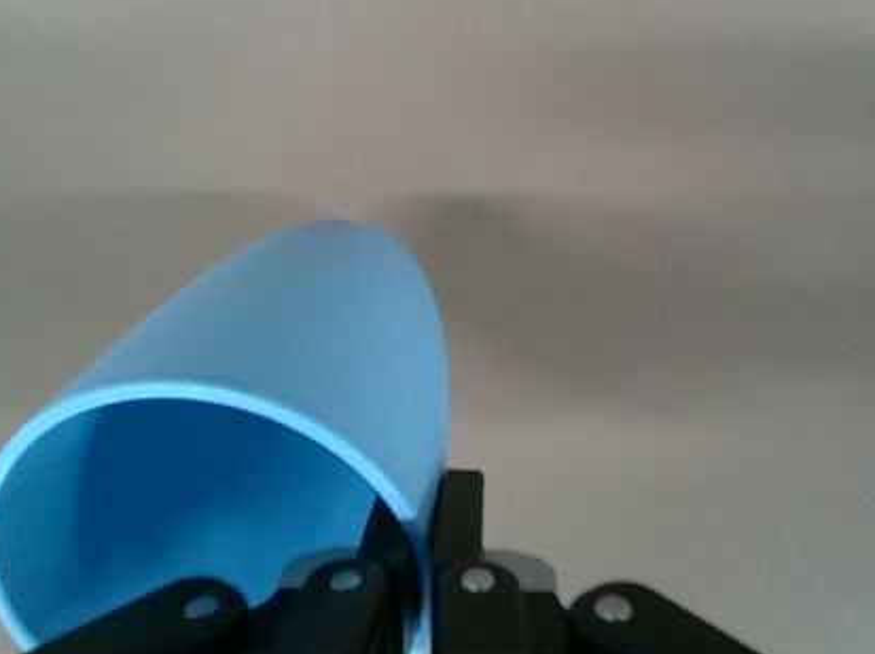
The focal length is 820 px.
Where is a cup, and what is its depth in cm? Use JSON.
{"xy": [227, 447], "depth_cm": 20.4}
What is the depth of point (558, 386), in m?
0.318
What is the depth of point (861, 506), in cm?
33.7
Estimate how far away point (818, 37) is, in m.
0.269
